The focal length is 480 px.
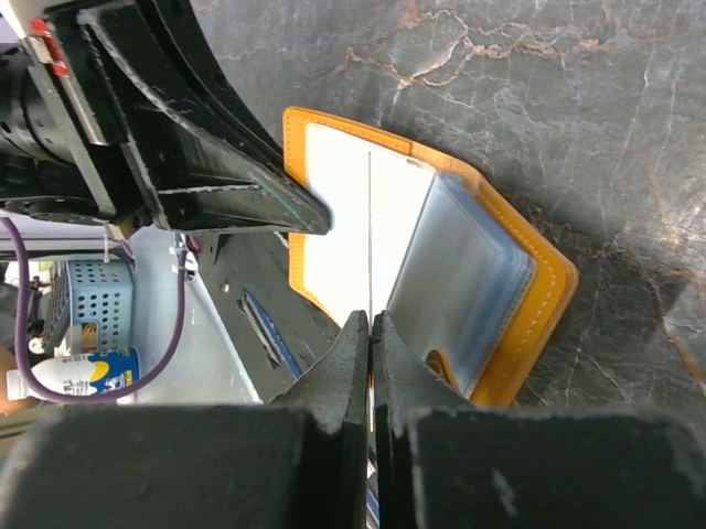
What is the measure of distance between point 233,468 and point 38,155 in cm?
25.8

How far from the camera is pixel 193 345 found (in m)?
0.48

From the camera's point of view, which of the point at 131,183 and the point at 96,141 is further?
the point at 131,183

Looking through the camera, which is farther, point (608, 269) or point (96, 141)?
point (96, 141)

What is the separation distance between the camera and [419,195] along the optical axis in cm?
17.0

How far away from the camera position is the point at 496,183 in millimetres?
160

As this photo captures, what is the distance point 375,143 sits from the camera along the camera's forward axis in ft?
0.58

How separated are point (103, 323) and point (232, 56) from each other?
53.4 centimetres

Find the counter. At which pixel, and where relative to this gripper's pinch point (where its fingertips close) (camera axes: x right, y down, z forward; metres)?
[684, 132], offset (0.075, -0.050, -0.038)

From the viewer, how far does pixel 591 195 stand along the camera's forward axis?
0.434 ft

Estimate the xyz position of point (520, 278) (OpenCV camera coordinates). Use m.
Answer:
(0.045, 0.004, 0.127)

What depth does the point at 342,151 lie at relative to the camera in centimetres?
18.7

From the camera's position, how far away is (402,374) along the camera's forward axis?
0.09 m

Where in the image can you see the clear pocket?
(458,276)

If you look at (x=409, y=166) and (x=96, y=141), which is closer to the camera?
(x=409, y=166)

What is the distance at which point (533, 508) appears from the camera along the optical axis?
0.095 feet

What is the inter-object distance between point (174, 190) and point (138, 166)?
0.70 inches

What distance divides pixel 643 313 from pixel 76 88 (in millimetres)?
212

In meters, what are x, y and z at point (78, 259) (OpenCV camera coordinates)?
(-0.414, -0.008, 0.741)
